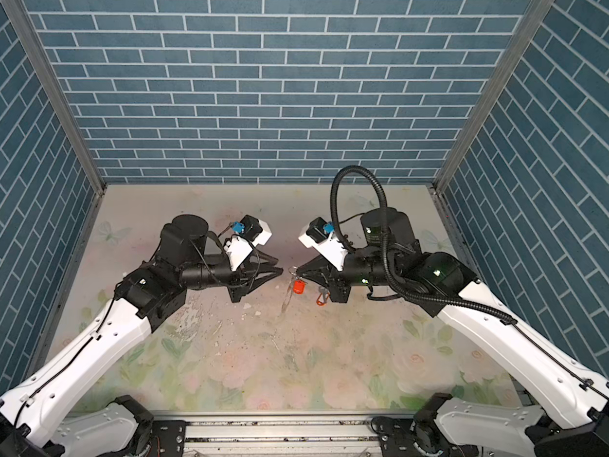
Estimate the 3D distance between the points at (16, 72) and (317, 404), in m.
1.04
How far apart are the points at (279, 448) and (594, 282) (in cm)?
71.2
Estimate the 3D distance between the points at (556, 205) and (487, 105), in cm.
36.9
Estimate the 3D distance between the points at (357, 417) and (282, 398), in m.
0.17
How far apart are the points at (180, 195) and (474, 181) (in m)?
0.93
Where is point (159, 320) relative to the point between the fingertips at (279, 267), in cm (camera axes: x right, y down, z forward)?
-18.7, 5.9, -13.6
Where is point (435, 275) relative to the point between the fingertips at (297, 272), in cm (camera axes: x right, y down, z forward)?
17.0, -2.7, -19.7
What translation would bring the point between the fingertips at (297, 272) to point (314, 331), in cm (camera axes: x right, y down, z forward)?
6.9, 18.4, 21.6
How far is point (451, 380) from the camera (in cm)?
83.9
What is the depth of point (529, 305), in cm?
87.0
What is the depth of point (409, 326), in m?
0.92
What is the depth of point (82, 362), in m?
0.44
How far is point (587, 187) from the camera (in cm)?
72.1
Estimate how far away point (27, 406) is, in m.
0.40
